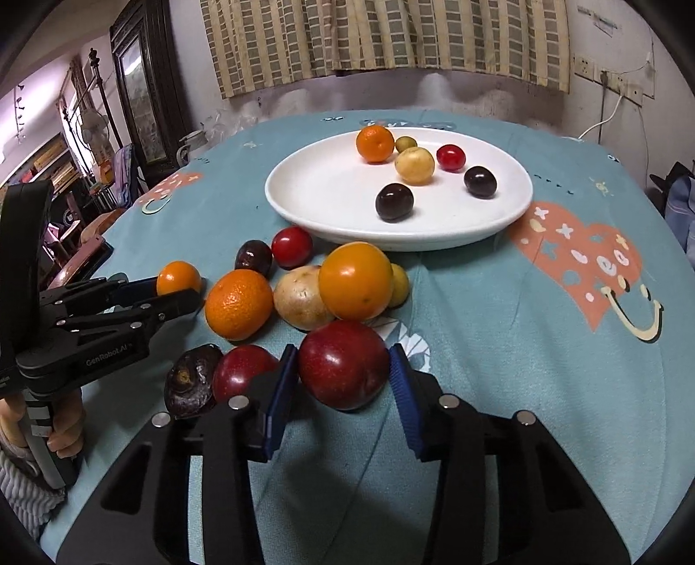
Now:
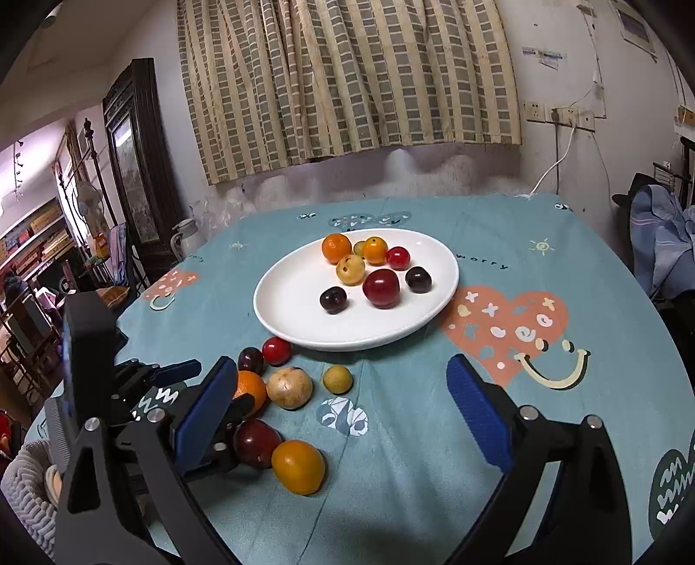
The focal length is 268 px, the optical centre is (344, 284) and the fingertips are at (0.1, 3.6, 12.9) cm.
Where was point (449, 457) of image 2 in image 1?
[546, 410]
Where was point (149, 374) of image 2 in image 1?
[112, 288]
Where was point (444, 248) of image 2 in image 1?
[507, 156]
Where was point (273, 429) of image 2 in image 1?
[276, 359]
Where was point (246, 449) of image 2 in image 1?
[232, 393]
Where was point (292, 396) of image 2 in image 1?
[314, 308]
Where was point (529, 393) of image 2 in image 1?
[622, 338]
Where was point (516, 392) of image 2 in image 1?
[608, 333]
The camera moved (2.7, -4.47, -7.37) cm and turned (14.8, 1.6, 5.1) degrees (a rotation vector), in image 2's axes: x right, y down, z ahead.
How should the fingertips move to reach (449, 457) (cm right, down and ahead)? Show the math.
Same point in image 1: (546, 410)
Lens distortion: too large to triangulate
Estimated depth ≈ 15.0 cm
Right of the camera ≈ 7.5 cm
Down from the camera ≈ 12.4 cm
Offset = (right, down, depth) − fingertips = (7.5, 12.4, 15.0) − (0.1, 3.6, 12.9) = (7.4, 8.8, 2.1) cm
Between the fingers? no
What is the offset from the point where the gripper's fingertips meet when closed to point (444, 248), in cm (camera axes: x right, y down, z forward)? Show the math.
Same point in image 1: (507, 156)
Lens distortion: too large to triangulate
Estimated depth ≈ 33.1 cm
Right of the camera ≈ 13.1 cm
Down from the camera ≈ -4.6 cm
Offset = (right, down, depth) − fingertips = (13.1, -4.6, 33.1) − (0.1, 3.6, 12.9) = (13.0, -8.2, 20.2) cm
Between the fingers? no
